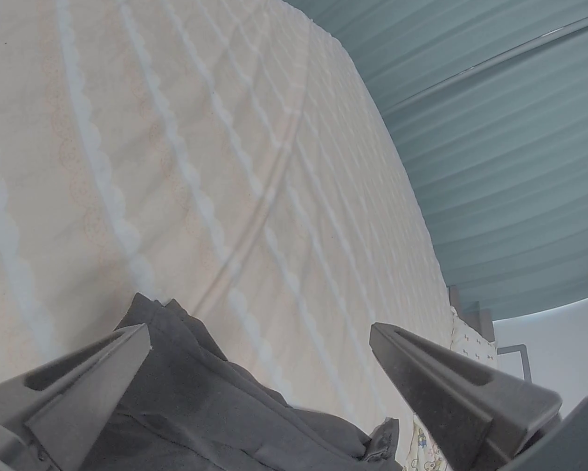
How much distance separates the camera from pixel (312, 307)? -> Estimated at 11.8 inches.
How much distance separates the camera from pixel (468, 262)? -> Estimated at 58.9 inches.
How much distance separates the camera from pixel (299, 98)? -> Estimated at 15.8 inches.
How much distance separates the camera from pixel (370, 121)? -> Estimated at 33.2 inches.
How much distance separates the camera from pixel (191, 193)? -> Estimated at 7.9 inches.
